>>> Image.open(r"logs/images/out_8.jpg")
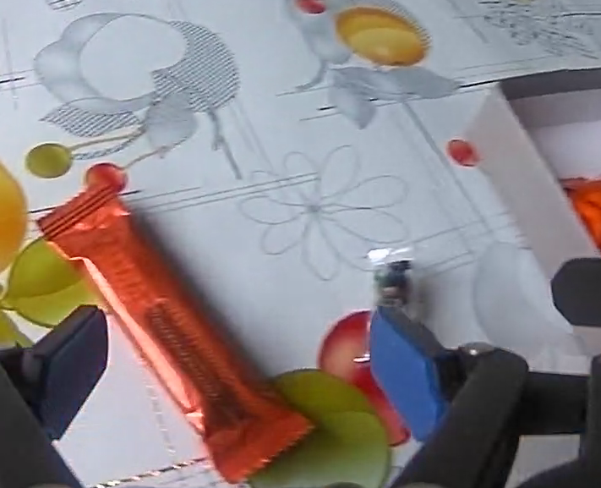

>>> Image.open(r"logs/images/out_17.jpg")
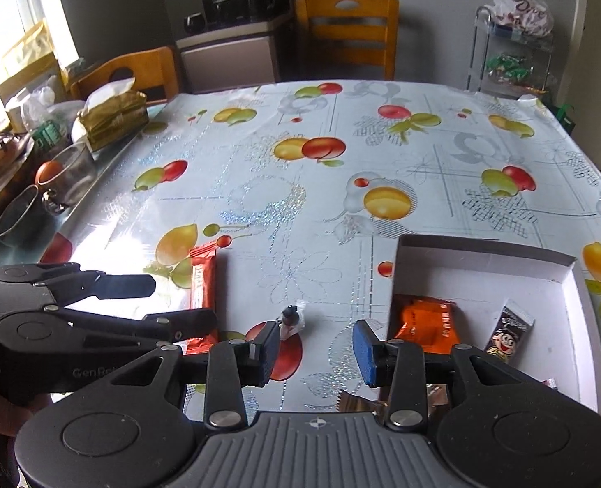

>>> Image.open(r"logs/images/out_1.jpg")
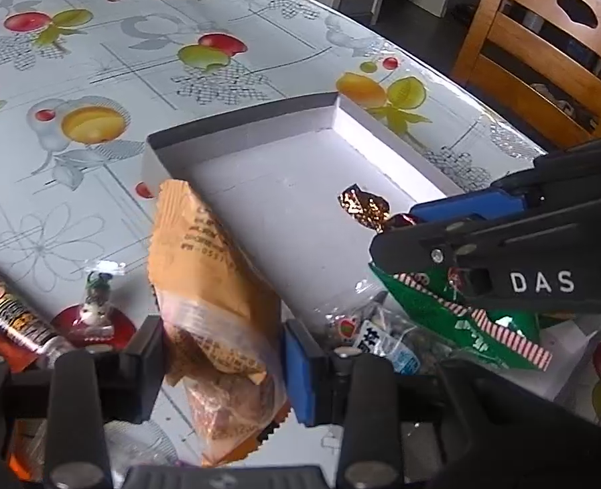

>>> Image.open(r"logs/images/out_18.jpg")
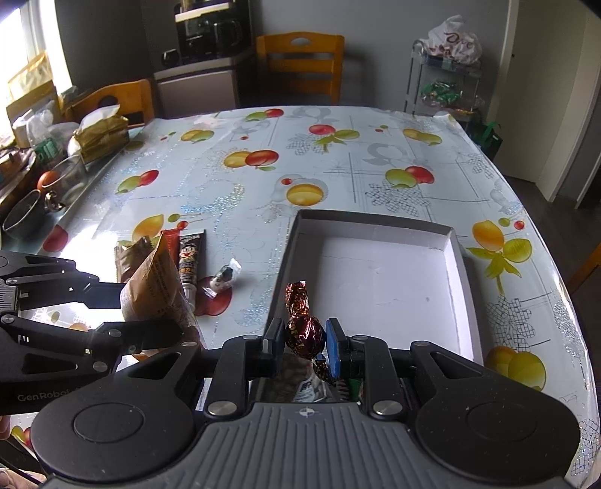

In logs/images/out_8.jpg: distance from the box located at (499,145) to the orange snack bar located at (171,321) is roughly one hundred seventy-six millimetres
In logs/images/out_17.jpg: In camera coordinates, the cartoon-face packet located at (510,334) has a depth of two hundred two millimetres.
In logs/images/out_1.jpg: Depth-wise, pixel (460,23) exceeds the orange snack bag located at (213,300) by three thousand one hundred millimetres.
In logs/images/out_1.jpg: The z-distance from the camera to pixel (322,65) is five hundred thirty-five millimetres.
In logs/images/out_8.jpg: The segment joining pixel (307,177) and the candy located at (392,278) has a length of sixty-four millimetres.
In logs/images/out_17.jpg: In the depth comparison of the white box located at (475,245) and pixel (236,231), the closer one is the white box located at (475,245).
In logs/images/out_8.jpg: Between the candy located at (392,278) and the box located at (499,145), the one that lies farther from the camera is the box.
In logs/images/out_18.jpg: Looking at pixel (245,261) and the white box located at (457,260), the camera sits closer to the white box located at (457,260).
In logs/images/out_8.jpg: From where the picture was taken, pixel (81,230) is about two hundred twenty-eight millimetres away.
